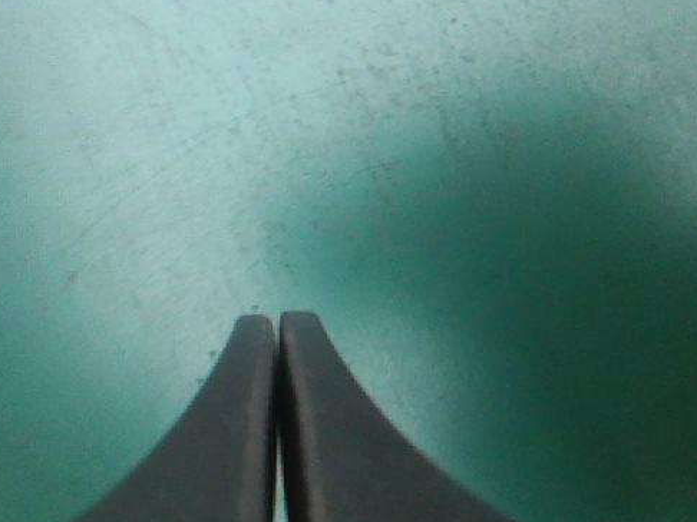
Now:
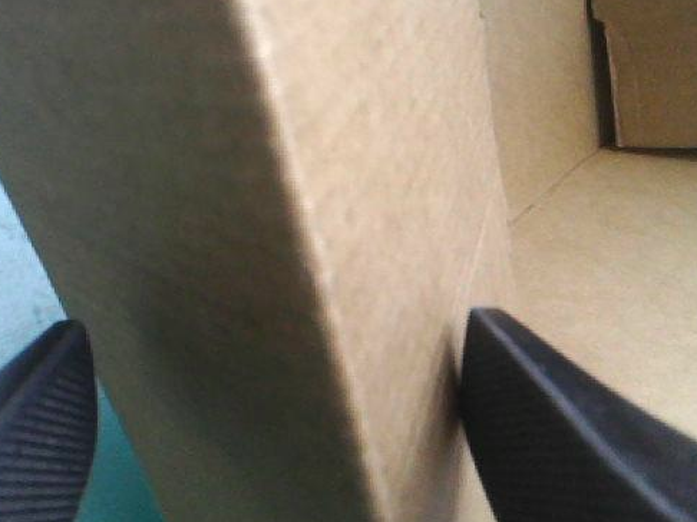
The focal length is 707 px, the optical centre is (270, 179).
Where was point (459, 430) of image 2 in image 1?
on the gripper
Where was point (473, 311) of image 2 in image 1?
on the gripper
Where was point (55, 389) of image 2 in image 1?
on the gripper
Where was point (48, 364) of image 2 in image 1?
on the gripper
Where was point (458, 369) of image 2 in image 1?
on the gripper
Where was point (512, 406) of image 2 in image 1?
on the gripper
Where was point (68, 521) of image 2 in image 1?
on the gripper
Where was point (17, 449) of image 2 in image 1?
on the gripper
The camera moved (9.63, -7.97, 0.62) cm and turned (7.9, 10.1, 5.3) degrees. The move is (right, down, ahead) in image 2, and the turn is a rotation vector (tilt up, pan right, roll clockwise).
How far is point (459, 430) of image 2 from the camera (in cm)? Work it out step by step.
Same point in image 1: it moves with the camera, so can't triangulate
Estimated depth ≈ 12.5 cm
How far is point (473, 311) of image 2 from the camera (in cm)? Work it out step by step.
Same point in image 1: it moves with the camera, so can't triangulate
Estimated depth ≈ 11.4 cm
